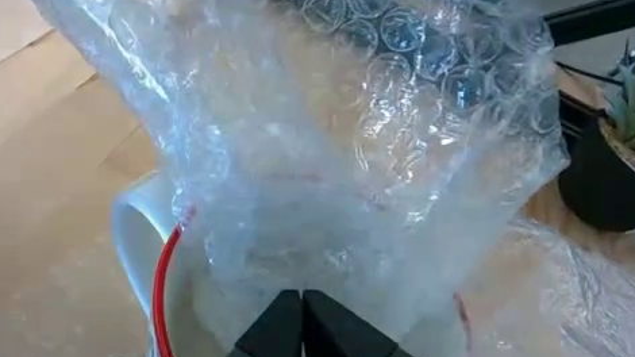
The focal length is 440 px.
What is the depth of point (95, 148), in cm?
24.7
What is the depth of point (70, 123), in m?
0.251
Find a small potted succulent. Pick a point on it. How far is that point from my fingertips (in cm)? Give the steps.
Where the fingertips would meet: at (302, 309), depth ≈ 11.0 cm
Small potted succulent: at (626, 179), depth ≈ 30.1 cm
Forward = object depth − fingertip depth = 30.1 − 11.0 = 19.1 cm
Right of the fingertips ≈ 24.3 cm
Down from the fingertips ≈ -5.7 cm
Total distance = √(forward² + right² + down²) = √(19.1² + 24.3² + (-5.7)²) = 31.4 cm
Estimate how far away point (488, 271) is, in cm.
27.9
